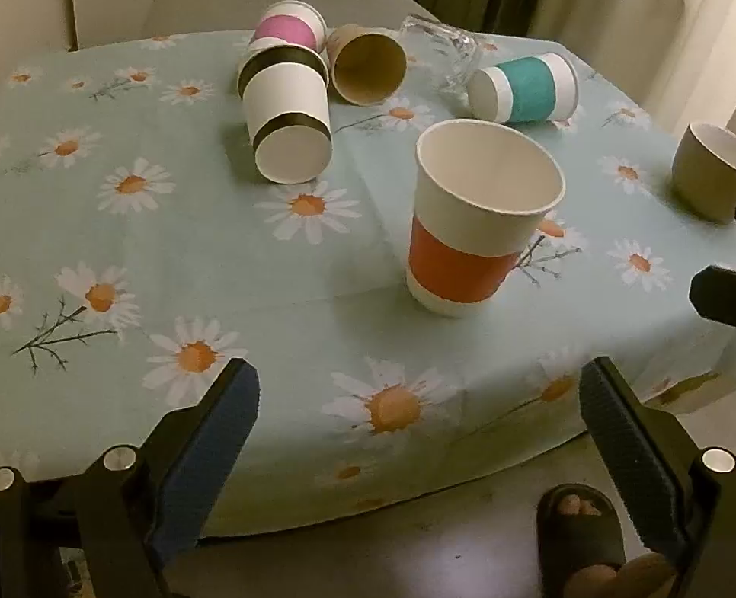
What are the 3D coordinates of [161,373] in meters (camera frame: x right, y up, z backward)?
(-0.105, -0.040, -0.222)

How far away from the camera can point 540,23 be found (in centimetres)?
105.5

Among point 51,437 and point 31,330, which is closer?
point 51,437

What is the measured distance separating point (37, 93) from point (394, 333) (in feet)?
1.50

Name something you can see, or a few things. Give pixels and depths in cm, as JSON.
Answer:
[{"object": "orange-banded cup", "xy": [478, 219], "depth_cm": 19.5}, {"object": "worktop", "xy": [116, 264], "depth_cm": 26.1}]

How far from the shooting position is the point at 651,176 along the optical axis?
396mm

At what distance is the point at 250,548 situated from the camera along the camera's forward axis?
0.53 m

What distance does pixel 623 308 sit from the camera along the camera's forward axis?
0.28m

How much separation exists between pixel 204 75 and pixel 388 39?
19.3cm

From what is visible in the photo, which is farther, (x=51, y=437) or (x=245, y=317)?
(x=245, y=317)

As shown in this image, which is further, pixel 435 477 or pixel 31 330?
pixel 435 477

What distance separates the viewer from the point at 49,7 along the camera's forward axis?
3.273 ft

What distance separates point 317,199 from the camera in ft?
1.04

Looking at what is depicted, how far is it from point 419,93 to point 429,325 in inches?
11.09

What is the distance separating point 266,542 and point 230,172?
17.97 inches

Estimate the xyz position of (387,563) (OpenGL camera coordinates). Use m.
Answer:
(0.015, -0.339, -0.535)

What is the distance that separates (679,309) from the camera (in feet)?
0.93

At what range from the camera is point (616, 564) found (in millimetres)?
465
